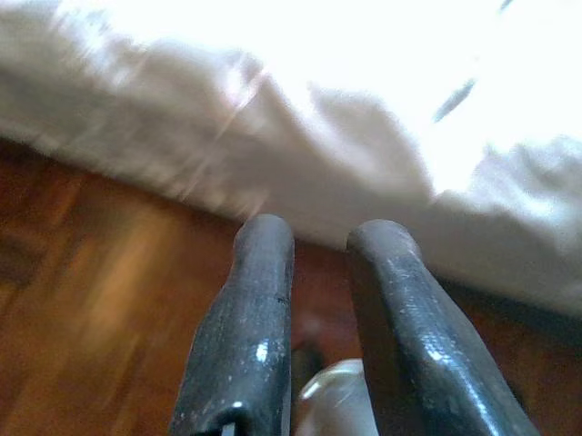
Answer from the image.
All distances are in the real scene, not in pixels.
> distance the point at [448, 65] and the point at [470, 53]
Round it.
1 in
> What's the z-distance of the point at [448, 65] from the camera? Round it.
12 in
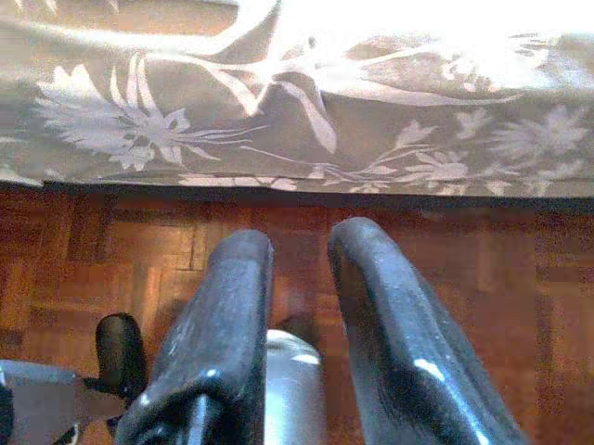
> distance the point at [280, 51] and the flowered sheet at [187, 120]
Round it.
5 in
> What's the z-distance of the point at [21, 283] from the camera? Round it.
27 in
